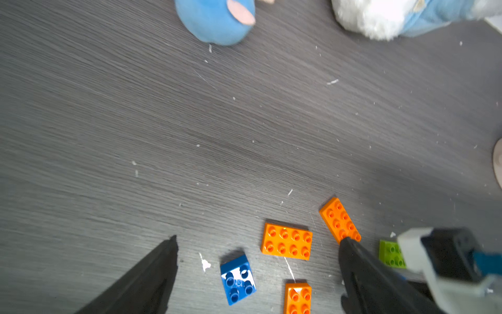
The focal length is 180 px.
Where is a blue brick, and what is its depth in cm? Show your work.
Position in the image: (238, 282)
Endpoints: (223, 283), (252, 275)
Size in the image = √((252 - 223)² + (283 - 275)²) = 30 px
Actual size ≈ 3.2 cm
Distance from the camera = focal length × actual size / size in the image = 180 × 3.2 / 30 = 19.2 cm
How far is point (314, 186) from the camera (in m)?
0.244
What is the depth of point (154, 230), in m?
0.186
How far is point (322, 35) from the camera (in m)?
0.281
